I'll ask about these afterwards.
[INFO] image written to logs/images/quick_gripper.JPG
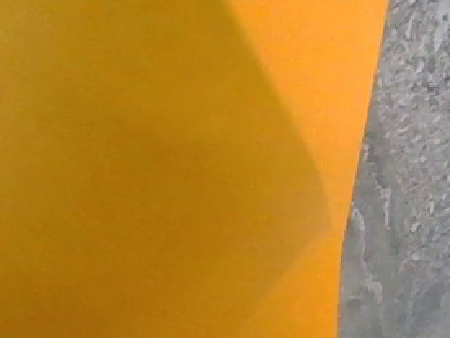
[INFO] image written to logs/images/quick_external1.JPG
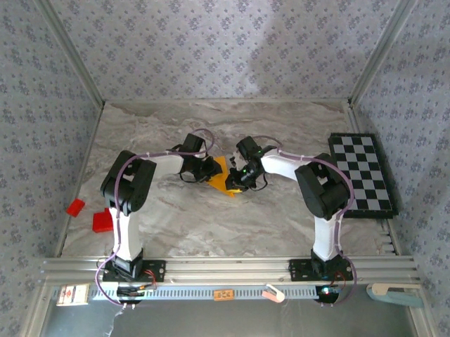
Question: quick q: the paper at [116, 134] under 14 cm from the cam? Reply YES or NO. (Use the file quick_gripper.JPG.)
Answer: YES

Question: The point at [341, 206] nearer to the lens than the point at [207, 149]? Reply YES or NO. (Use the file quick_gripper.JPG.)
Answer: NO

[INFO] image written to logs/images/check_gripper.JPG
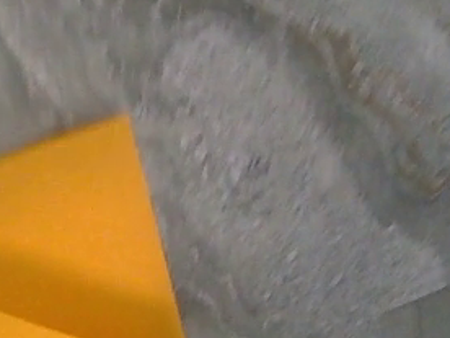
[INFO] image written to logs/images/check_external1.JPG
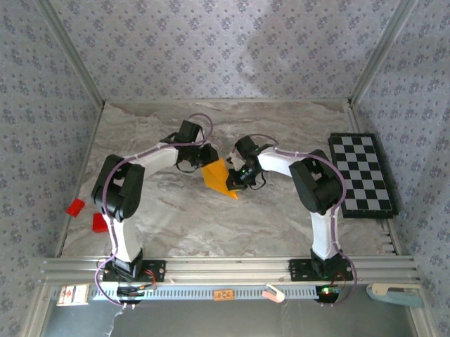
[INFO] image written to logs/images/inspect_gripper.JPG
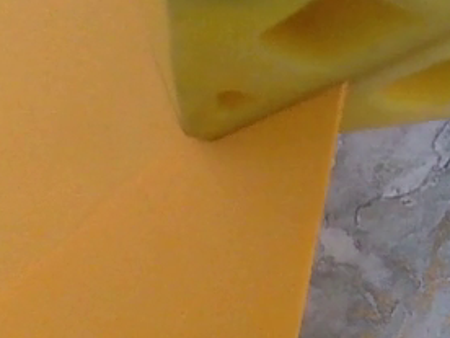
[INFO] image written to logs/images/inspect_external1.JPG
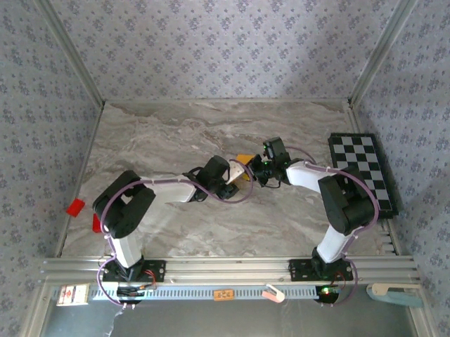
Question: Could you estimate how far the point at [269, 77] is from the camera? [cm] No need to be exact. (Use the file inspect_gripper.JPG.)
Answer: The image puts the point at [269, 77] at a depth of 6 cm.

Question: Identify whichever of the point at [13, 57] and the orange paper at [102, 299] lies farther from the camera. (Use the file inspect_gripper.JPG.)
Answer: Of the point at [13, 57] and the orange paper at [102, 299], the one farther from the camera is the point at [13, 57].

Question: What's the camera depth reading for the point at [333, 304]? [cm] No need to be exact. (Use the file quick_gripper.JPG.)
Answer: The image puts the point at [333, 304] at a depth of 11 cm.

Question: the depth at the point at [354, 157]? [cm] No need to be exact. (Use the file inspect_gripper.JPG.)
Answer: The point at [354, 157] lies at roughly 13 cm from the camera.

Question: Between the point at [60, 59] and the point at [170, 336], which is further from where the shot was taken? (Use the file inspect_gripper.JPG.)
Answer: Of the point at [170, 336] and the point at [60, 59], the more distant from the viewpoint is the point at [60, 59].

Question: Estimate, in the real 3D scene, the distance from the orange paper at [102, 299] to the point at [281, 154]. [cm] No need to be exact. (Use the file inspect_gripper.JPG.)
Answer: The 3D distance between the orange paper at [102, 299] and the point at [281, 154] comes to 4 cm.

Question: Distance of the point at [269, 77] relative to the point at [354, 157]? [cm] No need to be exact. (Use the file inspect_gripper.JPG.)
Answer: The distance of the point at [354, 157] from the point at [269, 77] is about 7 cm.

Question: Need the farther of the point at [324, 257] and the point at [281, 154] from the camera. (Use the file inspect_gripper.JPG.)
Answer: Of the point at [324, 257] and the point at [281, 154], the more remote from the camera is the point at [324, 257].

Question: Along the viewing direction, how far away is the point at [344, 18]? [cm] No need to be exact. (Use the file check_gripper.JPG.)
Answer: The camera is separated from the point at [344, 18] by 19 cm.

